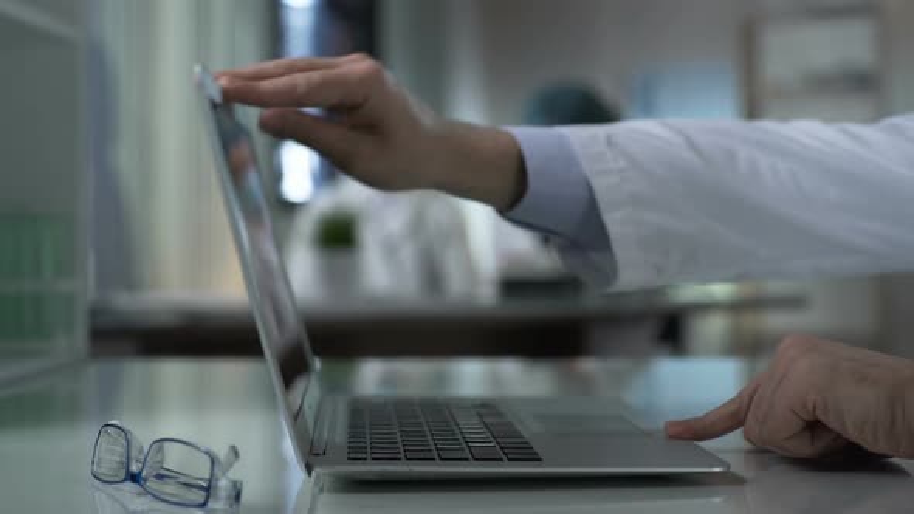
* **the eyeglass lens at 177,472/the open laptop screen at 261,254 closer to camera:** The eyeglass lens
